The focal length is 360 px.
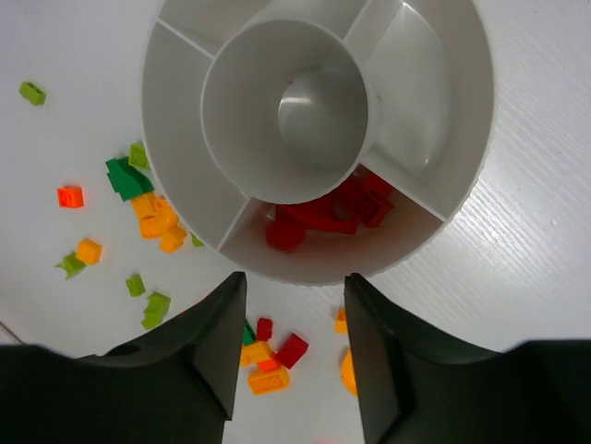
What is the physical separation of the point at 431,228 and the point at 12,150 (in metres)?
0.34

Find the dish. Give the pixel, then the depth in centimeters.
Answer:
(420, 103), 21.0 centimeters

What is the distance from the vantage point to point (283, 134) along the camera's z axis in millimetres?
228

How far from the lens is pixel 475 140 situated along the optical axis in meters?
0.15

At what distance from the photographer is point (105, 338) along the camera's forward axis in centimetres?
33.2

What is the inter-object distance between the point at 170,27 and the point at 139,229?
180 millimetres

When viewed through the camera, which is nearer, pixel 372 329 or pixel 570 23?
pixel 372 329

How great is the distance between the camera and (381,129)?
0.711 ft

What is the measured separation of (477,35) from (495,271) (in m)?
0.16

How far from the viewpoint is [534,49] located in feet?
0.65

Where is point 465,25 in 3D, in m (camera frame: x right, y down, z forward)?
(0.061, -0.074, 0.133)

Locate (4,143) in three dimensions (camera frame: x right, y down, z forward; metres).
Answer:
(-0.248, -0.069, 0.299)

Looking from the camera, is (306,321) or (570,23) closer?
(570,23)

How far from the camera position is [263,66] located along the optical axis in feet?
0.52

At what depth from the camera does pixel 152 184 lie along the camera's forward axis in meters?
0.28

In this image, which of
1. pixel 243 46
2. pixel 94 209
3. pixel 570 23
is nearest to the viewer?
pixel 243 46

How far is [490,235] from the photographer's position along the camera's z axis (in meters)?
0.23

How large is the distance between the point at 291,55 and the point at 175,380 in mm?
150
